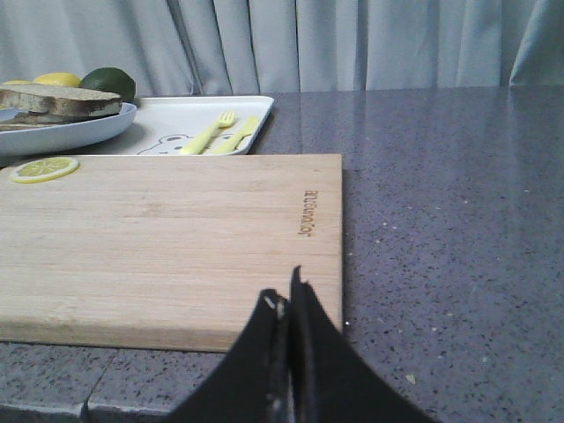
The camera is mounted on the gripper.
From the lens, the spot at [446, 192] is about 365 mm away.
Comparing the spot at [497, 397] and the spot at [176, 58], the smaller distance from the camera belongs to the spot at [497, 397].
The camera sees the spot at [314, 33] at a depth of 709 mm.
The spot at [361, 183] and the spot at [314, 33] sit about 409 mm from each other.
